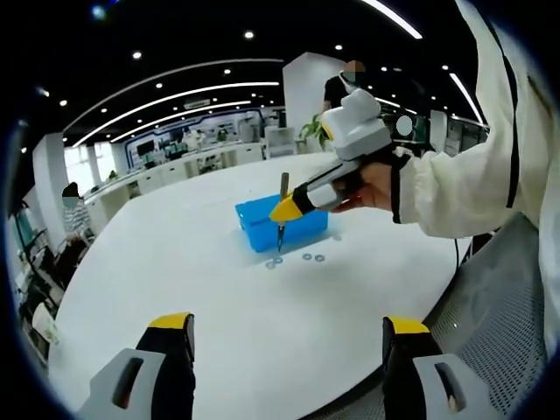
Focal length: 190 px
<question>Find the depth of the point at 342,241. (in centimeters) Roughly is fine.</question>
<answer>~33 cm</answer>
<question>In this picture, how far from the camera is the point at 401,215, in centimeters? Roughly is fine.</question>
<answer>~21 cm</answer>
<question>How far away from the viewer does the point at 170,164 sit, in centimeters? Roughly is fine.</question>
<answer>~208 cm</answer>
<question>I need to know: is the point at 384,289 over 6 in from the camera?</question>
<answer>yes</answer>
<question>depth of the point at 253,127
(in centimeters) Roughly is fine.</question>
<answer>~300 cm</answer>
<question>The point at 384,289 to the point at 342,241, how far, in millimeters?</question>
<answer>~126 mm</answer>
